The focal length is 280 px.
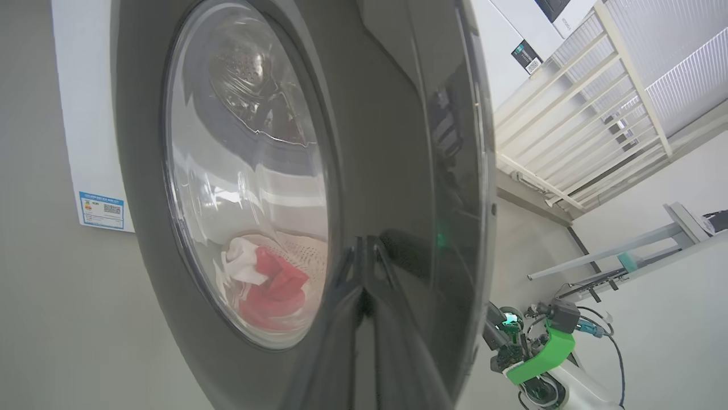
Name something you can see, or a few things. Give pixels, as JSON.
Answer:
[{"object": "white railing", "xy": [598, 102]}]

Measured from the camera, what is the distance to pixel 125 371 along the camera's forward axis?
516 millimetres

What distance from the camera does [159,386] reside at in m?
0.53

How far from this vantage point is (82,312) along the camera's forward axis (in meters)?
0.53

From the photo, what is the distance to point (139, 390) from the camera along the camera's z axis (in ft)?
1.67

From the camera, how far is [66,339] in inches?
19.40

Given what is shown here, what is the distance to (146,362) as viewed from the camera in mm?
544

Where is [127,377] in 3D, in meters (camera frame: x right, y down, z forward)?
(-0.461, 0.305, 0.511)

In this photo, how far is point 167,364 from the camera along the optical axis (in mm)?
563

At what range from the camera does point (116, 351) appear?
528 millimetres

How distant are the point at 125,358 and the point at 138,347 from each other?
0.03 meters

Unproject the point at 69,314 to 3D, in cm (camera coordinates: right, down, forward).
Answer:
(-58.9, 18.7, 51.8)
